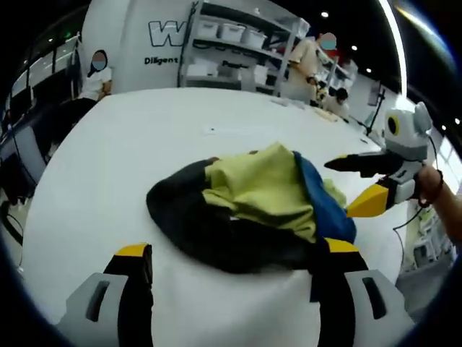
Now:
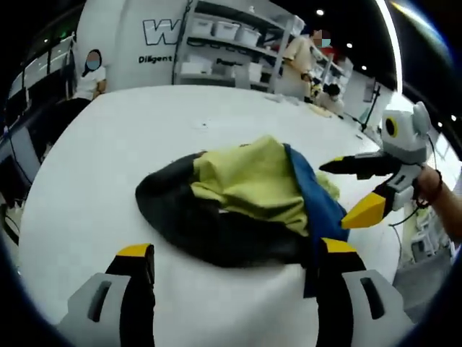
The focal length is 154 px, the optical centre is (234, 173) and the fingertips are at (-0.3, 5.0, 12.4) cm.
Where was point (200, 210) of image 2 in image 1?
[211, 217]
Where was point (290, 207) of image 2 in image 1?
[300, 215]
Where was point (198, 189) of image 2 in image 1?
[209, 196]
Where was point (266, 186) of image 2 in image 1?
[275, 194]
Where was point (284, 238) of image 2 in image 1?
[293, 245]
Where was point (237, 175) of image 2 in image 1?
[248, 183]
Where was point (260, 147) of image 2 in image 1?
[270, 155]
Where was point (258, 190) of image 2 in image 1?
[268, 198]
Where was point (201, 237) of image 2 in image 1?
[213, 244]
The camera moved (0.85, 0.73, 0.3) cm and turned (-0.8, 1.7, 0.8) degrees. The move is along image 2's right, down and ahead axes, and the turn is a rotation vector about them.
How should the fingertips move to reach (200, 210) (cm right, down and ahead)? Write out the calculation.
In image 1: (211, 217)
Lens distortion: small
Without the rotation = (211, 217) rotated by (0.8, -1.7, -0.8) degrees = (207, 215)
Shift in x = 207 − 200 = 7 px, too small to triangulate
Depth by eye ≈ 17.6 cm
Right of the camera ≈ -4.0 cm
Down from the camera ≈ 4.5 cm
From the fingertips = (right, down, depth) − fingertips = (-4.0, 4.5, 17.6) − (-0.3, 5.0, 12.4) = (-3.7, -0.5, 5.2) cm
Between the fingers? no
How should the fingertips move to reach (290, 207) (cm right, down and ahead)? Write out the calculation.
In image 1: (300, 215)
Lens distortion: small
Without the rotation = (300, 215) rotated by (0.8, -1.7, -0.8) degrees = (295, 211)
Shift in x = 295 − 290 = 5 px, too small to triangulate
Depth by eye ≈ 17.1 cm
Right of the camera ≈ 6.7 cm
Down from the camera ≈ 4.0 cm
From the fingertips = (right, down, depth) − fingertips = (6.7, 4.0, 17.1) − (-0.3, 5.0, 12.4) = (7.0, -1.0, 4.7) cm
Between the fingers? no
